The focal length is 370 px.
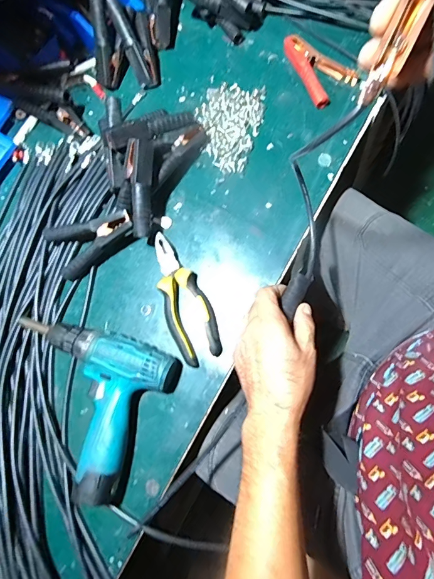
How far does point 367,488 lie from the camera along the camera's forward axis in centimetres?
33.8

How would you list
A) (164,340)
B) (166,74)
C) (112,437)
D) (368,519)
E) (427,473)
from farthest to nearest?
(166,74) > (164,340) > (112,437) > (368,519) > (427,473)

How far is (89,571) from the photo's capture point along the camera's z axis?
1.670ft

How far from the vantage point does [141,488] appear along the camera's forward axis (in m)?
0.528

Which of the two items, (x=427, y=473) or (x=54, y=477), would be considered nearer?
(x=427, y=473)

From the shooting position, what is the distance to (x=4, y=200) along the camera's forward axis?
653 mm

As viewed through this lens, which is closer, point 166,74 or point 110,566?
point 110,566

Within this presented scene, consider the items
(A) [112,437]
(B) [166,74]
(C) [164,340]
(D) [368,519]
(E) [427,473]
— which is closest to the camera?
(E) [427,473]

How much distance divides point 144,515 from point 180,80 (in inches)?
26.38

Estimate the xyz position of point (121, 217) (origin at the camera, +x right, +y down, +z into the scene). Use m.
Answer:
(-0.136, -0.109, 0.554)

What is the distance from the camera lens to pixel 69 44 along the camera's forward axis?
0.660 metres

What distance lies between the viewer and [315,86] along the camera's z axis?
0.555 meters

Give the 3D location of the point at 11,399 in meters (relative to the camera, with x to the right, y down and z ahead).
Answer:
(-0.287, 0.151, 0.574)

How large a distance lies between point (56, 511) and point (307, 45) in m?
0.780

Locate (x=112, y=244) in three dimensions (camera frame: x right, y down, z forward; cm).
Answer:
(-15.4, -7.1, 57.2)

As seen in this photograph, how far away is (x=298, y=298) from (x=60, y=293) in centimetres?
36.6

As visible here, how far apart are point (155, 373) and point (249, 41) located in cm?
58.3

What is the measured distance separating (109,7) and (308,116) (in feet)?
1.196

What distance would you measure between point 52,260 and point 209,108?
352mm

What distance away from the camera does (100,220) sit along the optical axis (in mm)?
561

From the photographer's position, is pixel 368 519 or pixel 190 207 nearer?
pixel 368 519

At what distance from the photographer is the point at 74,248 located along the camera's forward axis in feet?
1.988

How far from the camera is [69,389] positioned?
1.875 ft
